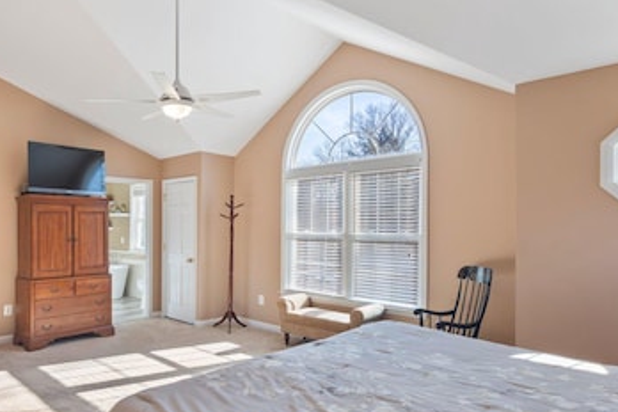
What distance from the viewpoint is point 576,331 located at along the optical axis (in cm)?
327

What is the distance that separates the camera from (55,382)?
137 inches

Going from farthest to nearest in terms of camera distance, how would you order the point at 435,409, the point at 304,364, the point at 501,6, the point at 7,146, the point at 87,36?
the point at 7,146, the point at 87,36, the point at 501,6, the point at 304,364, the point at 435,409

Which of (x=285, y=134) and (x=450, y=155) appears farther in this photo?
(x=285, y=134)

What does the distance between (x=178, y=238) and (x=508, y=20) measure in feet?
15.1

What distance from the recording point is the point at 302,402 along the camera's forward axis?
1.68 meters

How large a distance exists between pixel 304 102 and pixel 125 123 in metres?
2.18

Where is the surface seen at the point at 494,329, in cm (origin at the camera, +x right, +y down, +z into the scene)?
(153, 107, 420)

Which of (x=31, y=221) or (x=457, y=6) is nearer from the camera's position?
(x=457, y=6)

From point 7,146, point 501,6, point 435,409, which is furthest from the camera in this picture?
point 7,146

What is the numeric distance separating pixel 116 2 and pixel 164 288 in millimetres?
3889

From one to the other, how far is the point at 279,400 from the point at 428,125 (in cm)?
348

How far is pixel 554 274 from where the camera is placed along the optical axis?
132 inches

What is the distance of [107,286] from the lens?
16.8 ft

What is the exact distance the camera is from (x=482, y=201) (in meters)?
4.30

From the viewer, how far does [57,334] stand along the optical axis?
4581 millimetres

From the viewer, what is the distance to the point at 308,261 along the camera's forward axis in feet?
18.0

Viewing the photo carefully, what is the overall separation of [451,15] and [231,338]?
13.3 ft

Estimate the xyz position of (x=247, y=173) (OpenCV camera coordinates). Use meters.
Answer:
(-0.87, -0.43, 6.07)

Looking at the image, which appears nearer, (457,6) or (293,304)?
(457,6)

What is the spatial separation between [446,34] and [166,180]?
4.47 metres

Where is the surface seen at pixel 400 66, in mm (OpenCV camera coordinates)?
(838, -1361, 4758)

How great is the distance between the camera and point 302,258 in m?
5.55
